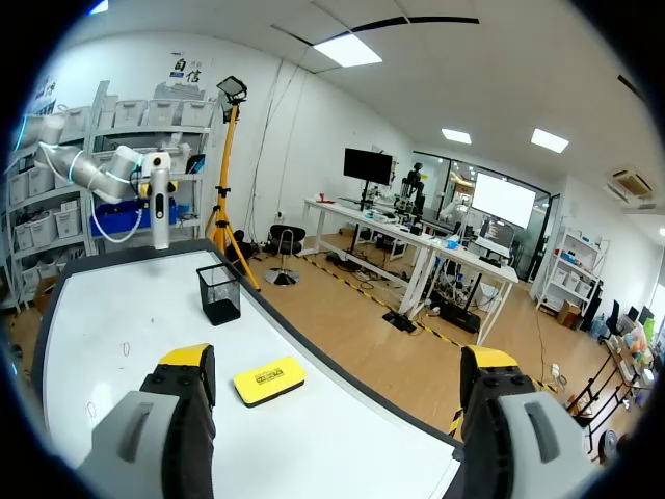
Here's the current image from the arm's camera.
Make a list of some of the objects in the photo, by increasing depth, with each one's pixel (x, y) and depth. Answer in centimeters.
- yellow whiteboard eraser: [256, 387], 25.6 cm
- black mesh pen holder: [219, 289], 36.4 cm
- white desk: [505, 274], 132.5 cm
- white projection screen: [511, 203], 146.1 cm
- yellow tripod: [222, 230], 176.0 cm
- black stool: [285, 240], 187.3 cm
- black monitor: [365, 165], 236.9 cm

